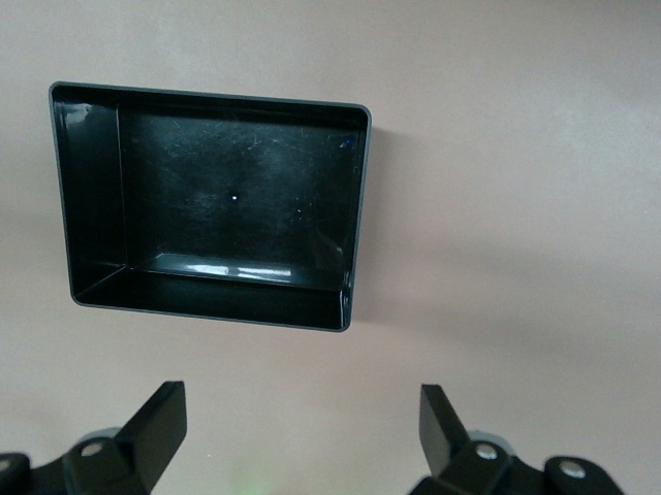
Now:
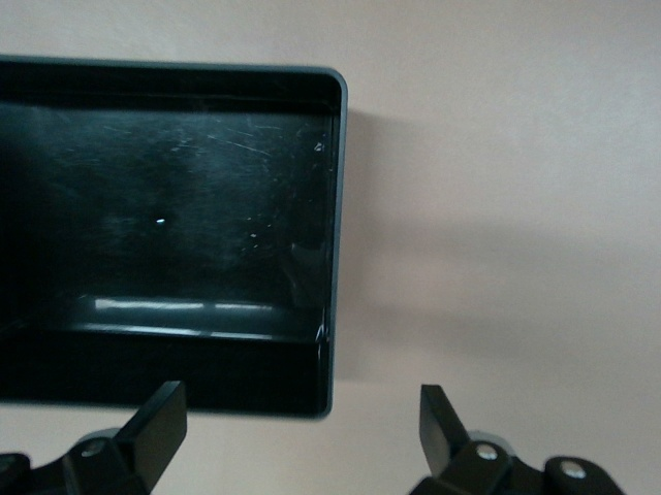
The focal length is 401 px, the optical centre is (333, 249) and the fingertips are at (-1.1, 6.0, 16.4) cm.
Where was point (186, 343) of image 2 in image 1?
[246, 285]
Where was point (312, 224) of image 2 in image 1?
[341, 204]
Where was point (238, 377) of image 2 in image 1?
[286, 306]
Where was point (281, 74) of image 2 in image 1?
[327, 106]
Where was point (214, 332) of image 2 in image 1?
[265, 279]
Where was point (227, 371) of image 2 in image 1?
[278, 302]
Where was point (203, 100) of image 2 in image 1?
[272, 116]
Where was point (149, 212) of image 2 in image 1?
[227, 191]
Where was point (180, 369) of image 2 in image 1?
[243, 300]
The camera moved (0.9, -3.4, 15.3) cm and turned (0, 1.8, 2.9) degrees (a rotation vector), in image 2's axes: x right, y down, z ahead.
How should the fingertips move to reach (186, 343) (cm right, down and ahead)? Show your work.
Match in image 1: (246, 285)
Lens distortion: small
Without the rotation = (246, 285) rotated by (0, -1.8, -2.9) degrees = (235, 290)
Disparity in y = 290 − 343 = -53 px
Pixels from centre = 290 − 249 = 41 px
Depth = (focal length × move down − pixels from centre × move ahead) ÷ disparity = (401 × (-3.4) − 41 × 15.3) ÷ (-53) = (-1363.4 − 627.3) ÷ (-53) = -1990.7 ÷ (-53) = 37.6 cm
Right of the camera = (x − centre x) × depth ÷ focal length = (186 − 333) × 37.6 ÷ 401 = -13.8 cm
Down from the camera = (y − centre y) × depth ÷ focal length = (343 − 249) × 37.6 ÷ 401 = 8.8 cm
Offset = (right, down, depth) − fingertips = (-13.8, 8.8, 37.6) − (-1.1, 6.0, 16.4) = (-12.7, 2.8, 21.2) cm
Between the fingers? no
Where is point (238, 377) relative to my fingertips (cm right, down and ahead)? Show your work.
Match in image 1: (286, 306)
Lens distortion: small
Without the rotation = (286, 306) rotated by (0, -1.8, -2.9) degrees = (276, 309)
Disparity in y = 309 − 377 = -68 px
Pixels from centre = 309 − 249 = 60 px
Depth = (focal length × move down − pixels from centre × move ahead) ÷ disparity = (401 × (-3.4) − 60 × 15.3) ÷ (-68) = (-1363.4 − 918) ÷ (-68) = -2281.4 ÷ (-68) = 33.6 cm
Right of the camera = (x − centre x) × depth ÷ focal length = (238 − 333) × 33.6 ÷ 401 = -8.0 cm
Down from the camera = (y − centre y) × depth ÷ focal length = (377 − 249) × 33.6 ÷ 401 = 10.7 cm
Offset = (right, down, depth) − fingertips = (-8.0, 10.7, 33.6) − (-1.1, 6.0, 16.4) = (-6.9, 4.7, 17.2) cm
Between the fingers? no
